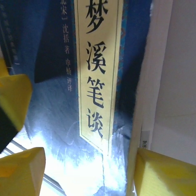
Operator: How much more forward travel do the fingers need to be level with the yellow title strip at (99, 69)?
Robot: 1.3 cm
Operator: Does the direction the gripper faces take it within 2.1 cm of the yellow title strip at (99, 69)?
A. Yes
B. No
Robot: B
